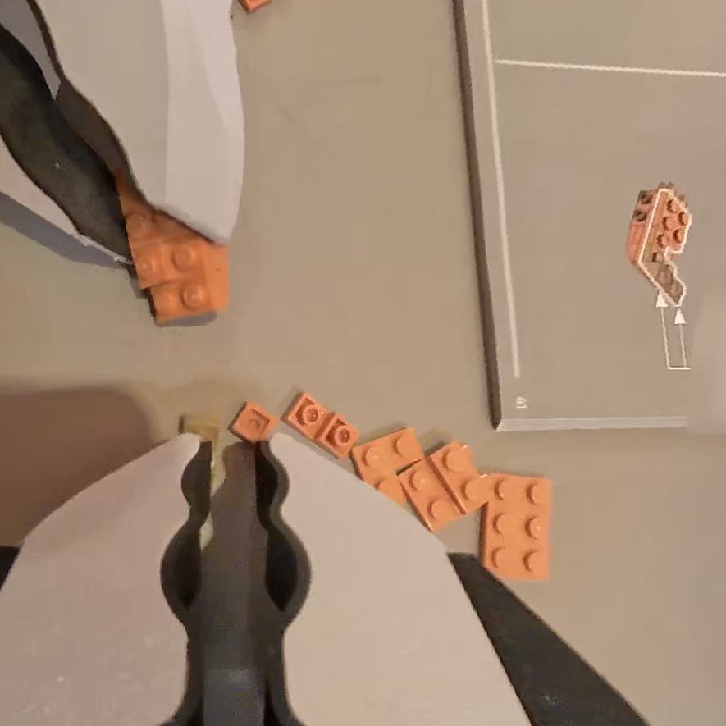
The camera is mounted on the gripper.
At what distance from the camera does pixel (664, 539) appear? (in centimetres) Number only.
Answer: 17.4
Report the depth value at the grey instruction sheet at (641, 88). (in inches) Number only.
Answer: 8.1
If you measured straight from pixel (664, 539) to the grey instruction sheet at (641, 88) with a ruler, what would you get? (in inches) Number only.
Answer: 4.6
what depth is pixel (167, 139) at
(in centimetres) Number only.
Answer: 11.3
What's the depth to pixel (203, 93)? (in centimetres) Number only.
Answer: 11.1
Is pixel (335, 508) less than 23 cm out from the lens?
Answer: Yes.
